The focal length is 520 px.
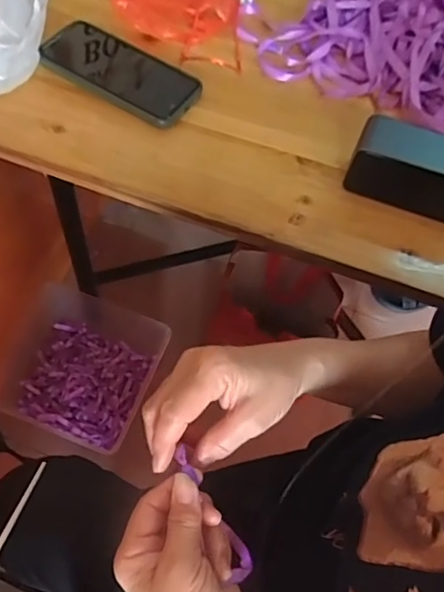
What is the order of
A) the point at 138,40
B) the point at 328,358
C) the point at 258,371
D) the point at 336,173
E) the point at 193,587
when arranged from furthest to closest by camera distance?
the point at 138,40 > the point at 336,173 > the point at 328,358 > the point at 258,371 > the point at 193,587

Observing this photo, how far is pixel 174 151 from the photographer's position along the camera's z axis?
0.54 metres

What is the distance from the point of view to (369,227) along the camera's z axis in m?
0.52

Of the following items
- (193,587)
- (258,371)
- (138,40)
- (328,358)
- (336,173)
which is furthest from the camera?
(138,40)

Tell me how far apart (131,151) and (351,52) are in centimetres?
28.1

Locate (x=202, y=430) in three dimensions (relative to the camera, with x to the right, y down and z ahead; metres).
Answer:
(-0.015, 0.096, 0.359)

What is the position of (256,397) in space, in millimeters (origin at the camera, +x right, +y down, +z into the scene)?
(22, 70, 351)

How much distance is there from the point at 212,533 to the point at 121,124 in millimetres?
400

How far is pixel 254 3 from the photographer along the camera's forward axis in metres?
0.66

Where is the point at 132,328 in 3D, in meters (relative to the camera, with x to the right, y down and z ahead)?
(-0.200, 0.077, 1.143)

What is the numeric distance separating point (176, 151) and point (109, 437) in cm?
72.2

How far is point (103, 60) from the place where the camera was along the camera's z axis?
781 millimetres

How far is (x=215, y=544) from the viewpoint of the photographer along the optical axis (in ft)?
1.09

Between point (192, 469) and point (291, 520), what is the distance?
21.5 centimetres

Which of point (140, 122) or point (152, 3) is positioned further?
point (152, 3)

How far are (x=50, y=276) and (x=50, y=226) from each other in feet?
0.40

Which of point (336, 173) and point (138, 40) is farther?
point (138, 40)

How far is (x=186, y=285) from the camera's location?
1.16m

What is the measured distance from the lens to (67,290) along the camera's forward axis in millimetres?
1156

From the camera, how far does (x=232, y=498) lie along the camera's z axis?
51.6 cm

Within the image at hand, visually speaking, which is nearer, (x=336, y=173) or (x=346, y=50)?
(x=336, y=173)

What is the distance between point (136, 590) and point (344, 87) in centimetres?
52.7

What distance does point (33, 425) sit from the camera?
969 millimetres
